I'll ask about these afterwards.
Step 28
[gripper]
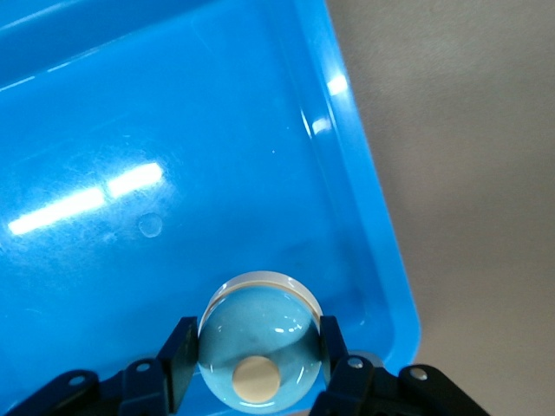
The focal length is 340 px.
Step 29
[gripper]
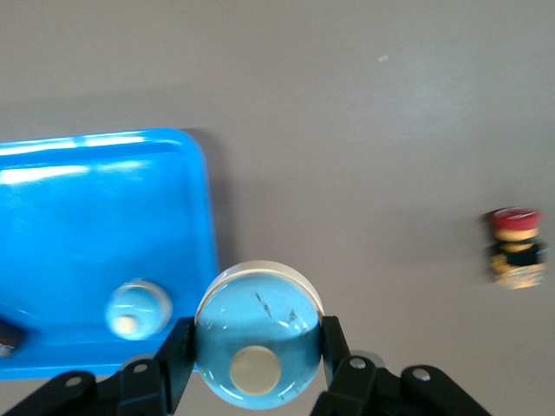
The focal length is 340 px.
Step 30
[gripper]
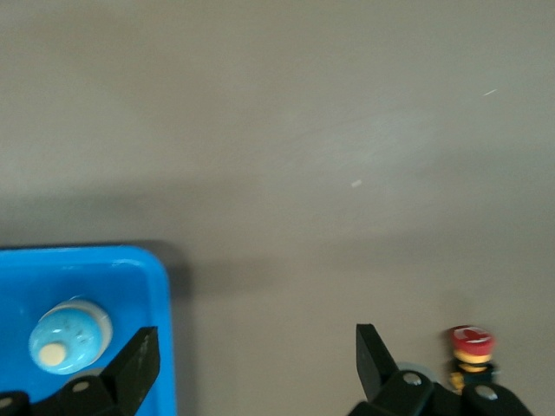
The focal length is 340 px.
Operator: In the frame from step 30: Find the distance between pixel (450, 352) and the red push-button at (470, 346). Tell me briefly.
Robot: Roughly 3.7 cm.
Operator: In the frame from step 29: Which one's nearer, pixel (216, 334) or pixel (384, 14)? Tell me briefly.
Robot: Pixel (216, 334) is the nearer one.
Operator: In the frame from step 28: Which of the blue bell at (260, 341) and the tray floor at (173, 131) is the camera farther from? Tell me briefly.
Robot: I'd go with the tray floor.
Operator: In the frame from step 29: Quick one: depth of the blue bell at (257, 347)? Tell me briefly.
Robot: Estimated at 13.2 cm.
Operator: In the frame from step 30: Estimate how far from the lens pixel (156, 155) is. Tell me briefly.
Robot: Roughly 31.8 cm.
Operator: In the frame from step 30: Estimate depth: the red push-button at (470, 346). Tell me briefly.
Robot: Roughly 34.0 cm from the viewpoint.
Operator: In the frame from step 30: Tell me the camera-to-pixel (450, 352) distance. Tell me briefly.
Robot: 37.1 cm or so.
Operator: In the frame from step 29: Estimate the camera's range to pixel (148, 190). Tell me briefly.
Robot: Depth: 36.1 cm.
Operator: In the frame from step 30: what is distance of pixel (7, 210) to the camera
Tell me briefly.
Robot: Approximately 31.0 cm.
